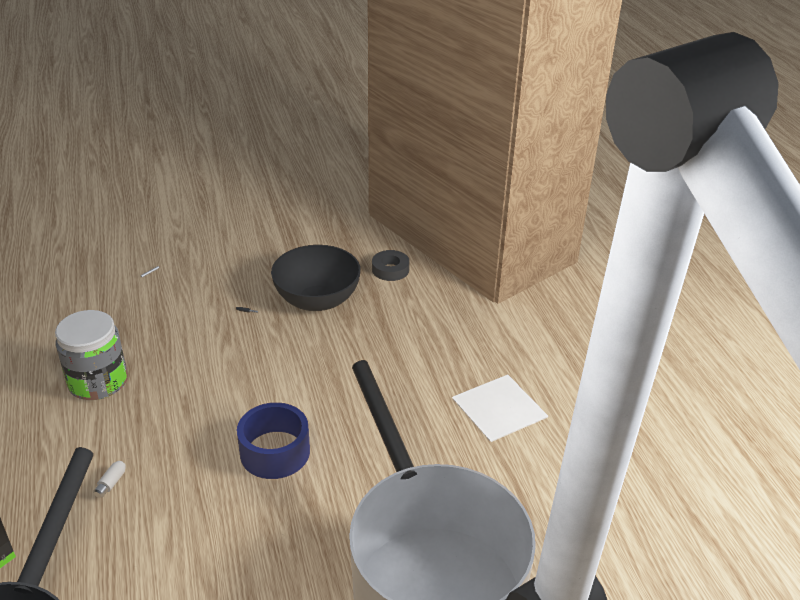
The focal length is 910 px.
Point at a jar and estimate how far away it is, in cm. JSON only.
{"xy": [91, 355], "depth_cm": 123.9}
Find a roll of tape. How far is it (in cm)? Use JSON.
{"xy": [390, 270], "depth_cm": 152.1}
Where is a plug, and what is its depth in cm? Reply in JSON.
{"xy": [109, 479], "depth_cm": 115.7}
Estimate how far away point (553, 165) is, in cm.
139.2
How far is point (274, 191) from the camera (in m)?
1.750
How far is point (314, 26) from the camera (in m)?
2.414
